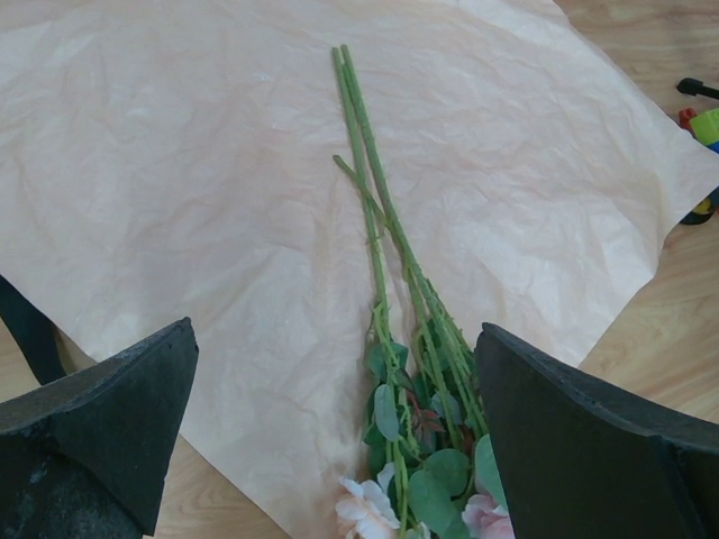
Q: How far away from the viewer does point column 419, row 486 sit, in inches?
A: 12.7 inches
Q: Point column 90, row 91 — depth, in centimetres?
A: 34.7 centimetres
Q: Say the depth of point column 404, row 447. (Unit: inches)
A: 13.3 inches
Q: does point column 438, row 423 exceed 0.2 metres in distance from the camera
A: yes
